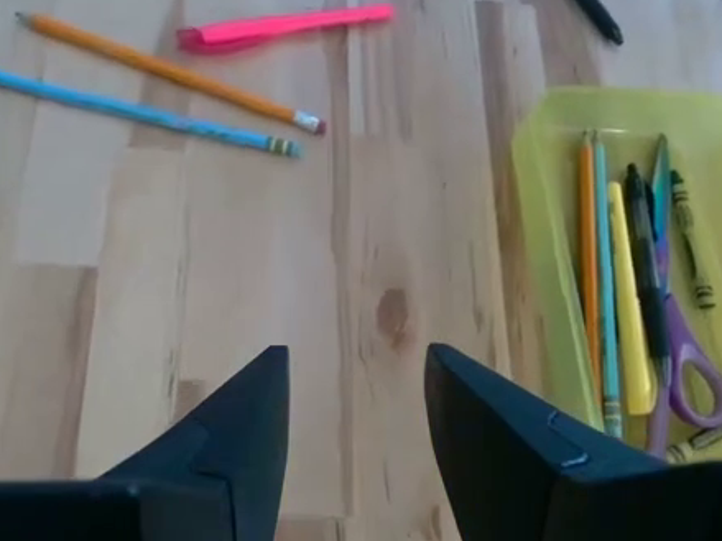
Quick one: depth of the spot at [204, 32]?
[A] 16 cm
[B] 30 cm
B
What's the z-distance of the spot at [663, 224] from the camera?
[A] 34 cm
[B] 20 cm
[C] 12 cm
A
From where this photo was taken, how far away is the spot at [127, 201]?
[A] 27 cm
[B] 46 cm
A
Where along the depth axis is the spot at [147, 101], counting from the camera?
[A] 14 cm
[B] 29 cm
[C] 61 cm
B
what depth is the spot at [681, 120] at
[A] 25 cm
[B] 35 cm
B
What's the range from the camera to the spot at [403, 36]?
[A] 18 cm
[B] 35 cm
B
how far between the spot at [147, 101] and the spot at [466, 377]
[A] 27 cm
[B] 13 cm
A
